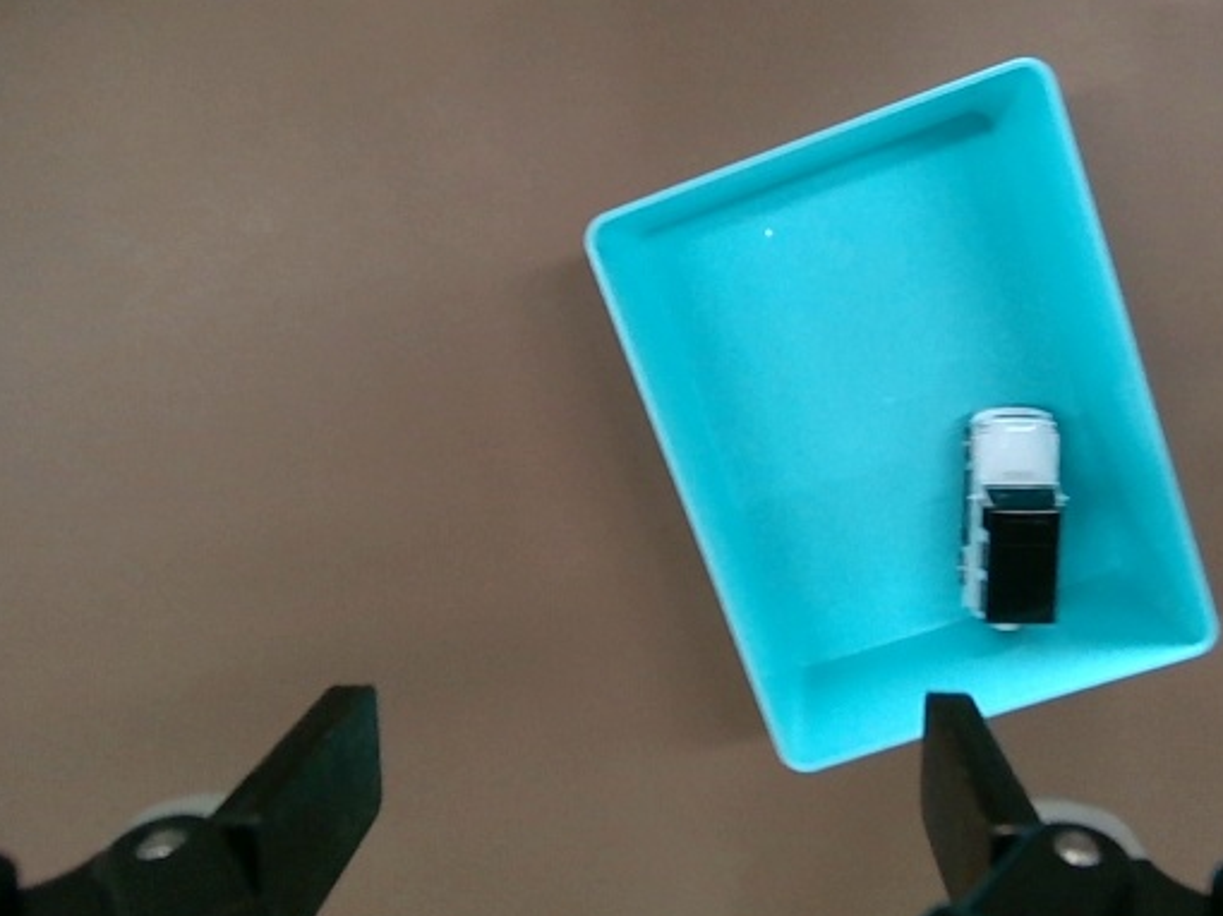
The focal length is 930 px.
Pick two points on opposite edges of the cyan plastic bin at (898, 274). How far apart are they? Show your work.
True span ≈ 24.6 cm
Opposite edges: (680, 488), (1134, 349)
Apparent span = √((1134 - 680)² + (488 - 349)²) = 475 px
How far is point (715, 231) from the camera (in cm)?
56.6
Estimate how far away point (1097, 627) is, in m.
0.547
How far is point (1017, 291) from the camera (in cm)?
56.1
